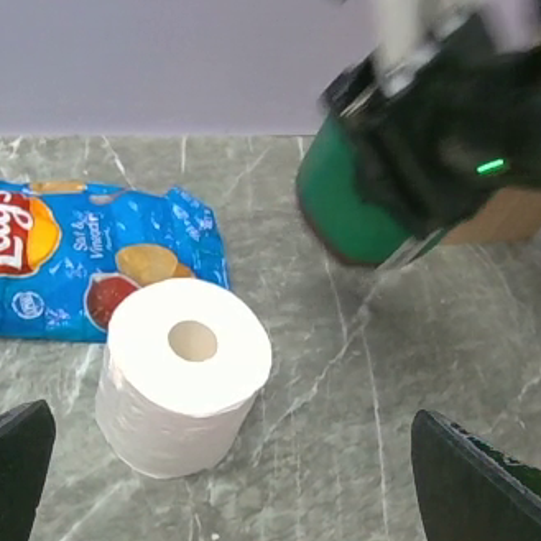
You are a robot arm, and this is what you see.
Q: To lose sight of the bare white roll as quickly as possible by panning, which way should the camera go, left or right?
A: right
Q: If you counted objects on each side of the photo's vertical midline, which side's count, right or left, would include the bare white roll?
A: left
